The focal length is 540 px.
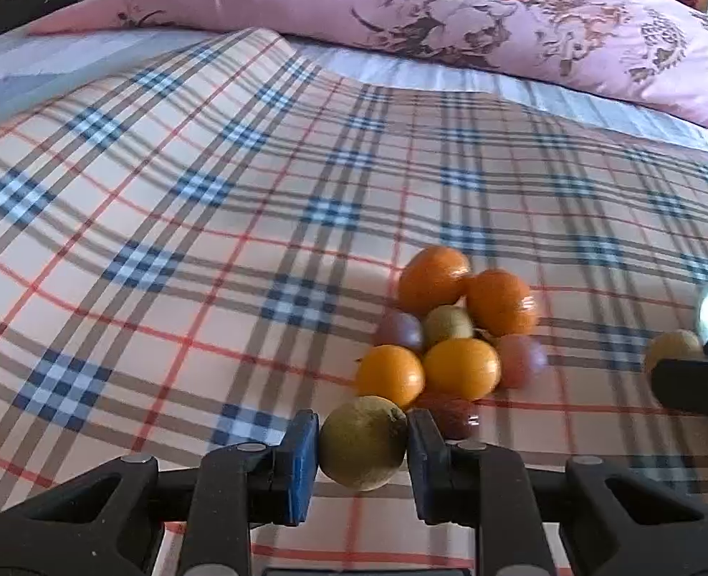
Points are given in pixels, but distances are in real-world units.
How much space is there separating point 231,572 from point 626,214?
447 millimetres

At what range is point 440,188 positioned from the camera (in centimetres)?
43.9

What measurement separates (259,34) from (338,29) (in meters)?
0.196

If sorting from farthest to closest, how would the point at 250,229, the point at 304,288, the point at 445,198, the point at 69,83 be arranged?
the point at 69,83 → the point at 445,198 → the point at 250,229 → the point at 304,288

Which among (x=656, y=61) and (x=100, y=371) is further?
(x=656, y=61)

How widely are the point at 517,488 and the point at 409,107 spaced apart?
0.571 meters

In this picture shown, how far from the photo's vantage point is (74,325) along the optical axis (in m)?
0.260

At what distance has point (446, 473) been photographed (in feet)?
0.336

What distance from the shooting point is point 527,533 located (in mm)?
68

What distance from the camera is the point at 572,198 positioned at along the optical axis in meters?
0.431

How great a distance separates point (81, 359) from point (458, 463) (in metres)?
0.213

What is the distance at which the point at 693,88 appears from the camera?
758mm

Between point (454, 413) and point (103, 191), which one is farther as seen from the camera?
point (103, 191)

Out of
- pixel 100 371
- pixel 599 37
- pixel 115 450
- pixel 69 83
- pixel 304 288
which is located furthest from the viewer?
pixel 599 37

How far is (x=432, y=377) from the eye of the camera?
25.1 centimetres

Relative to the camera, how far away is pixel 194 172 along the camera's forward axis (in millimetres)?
398

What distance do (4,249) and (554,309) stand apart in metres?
0.337

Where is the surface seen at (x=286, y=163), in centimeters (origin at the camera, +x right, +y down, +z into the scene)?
(-5.7, -10.6, 44.3)

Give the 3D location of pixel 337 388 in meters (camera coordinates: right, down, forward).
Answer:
(-0.009, 0.050, 0.264)

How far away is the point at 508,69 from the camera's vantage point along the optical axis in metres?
0.770

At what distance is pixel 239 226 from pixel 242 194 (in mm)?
46

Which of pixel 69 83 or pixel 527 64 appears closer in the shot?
pixel 69 83

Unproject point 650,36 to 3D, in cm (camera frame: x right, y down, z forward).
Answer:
(51.8, -44.7, 75.8)
